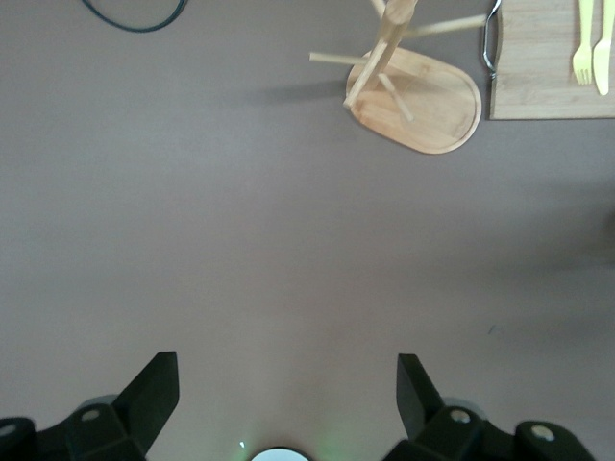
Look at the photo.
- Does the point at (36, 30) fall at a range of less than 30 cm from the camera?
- No.
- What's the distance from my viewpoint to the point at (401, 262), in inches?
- Approx. 25.3 in.
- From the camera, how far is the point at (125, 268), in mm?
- Approx. 675 mm.
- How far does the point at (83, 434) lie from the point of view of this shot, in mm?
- Approx. 98 mm.
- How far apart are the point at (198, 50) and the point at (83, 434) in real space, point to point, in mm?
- Approx. 629 mm.
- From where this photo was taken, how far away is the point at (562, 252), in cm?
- Approx. 62.4 cm.
